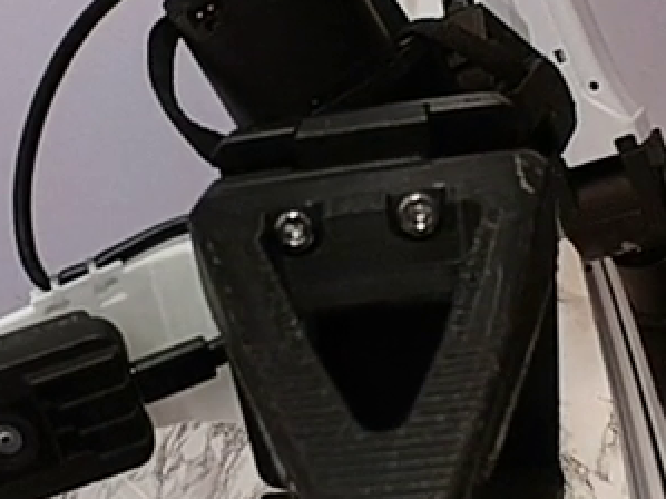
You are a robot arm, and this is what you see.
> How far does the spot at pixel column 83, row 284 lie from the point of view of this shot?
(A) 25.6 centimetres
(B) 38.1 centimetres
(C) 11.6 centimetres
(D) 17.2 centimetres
D
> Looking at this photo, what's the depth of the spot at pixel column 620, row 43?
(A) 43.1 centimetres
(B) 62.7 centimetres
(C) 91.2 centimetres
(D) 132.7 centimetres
B
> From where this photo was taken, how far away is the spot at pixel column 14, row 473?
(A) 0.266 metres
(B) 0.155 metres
B
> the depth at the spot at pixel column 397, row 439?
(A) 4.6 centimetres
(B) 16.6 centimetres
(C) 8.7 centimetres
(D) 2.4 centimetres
C
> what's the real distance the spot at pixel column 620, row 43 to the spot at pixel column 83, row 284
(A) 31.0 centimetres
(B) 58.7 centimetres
B
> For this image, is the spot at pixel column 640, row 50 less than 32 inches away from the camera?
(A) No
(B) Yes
B
